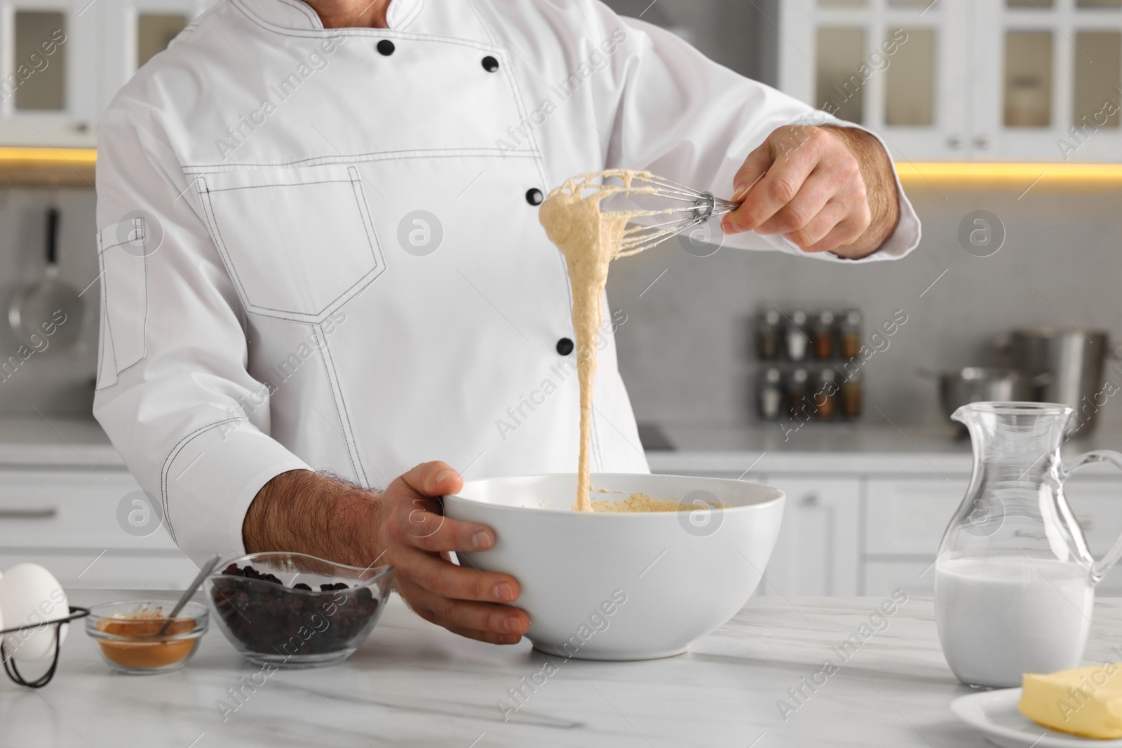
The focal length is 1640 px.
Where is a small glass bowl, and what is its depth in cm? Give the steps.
Position in the image: (296, 610)
Edges: (211, 606), (384, 606)
Span in pixels = 384 - 211 = 173 px
Real span ~ 12.4 cm
Depth = focal length * real span / span in pixels = 1640 * 12.4 / 173 = 117.5 cm
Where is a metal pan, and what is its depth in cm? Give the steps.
Position in the image: (48, 303)
Edges: (44, 349), (55, 207)
Span in pixels = sqrt((55 - 44)**2 + (349 - 207)**2) = 142 px
Real span ~ 26.4 cm
Depth = focal length * real span / span in pixels = 1640 * 26.4 / 142 = 304.9 cm
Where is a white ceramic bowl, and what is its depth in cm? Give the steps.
Position in the image: (623, 557)
Edges: (458, 554), (764, 564)
Span in pixels = sqrt((764 - 458)**2 + (564 - 554)**2) = 306 px
Real span ~ 21.8 cm
Depth = focal length * real span / span in pixels = 1640 * 21.8 / 306 = 116.8 cm
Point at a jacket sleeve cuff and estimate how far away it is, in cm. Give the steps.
Position in the image: (218, 484)
Edges: (179, 545), (256, 428)
Span in pixels = sqrt((256 - 179)**2 + (545 - 428)**2) = 140 px
Real span ~ 11.9 cm
Depth = focal length * real span / span in pixels = 1640 * 11.9 / 140 = 139.4 cm
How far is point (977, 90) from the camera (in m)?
2.81
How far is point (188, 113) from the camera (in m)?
1.61
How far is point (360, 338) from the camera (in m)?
1.60
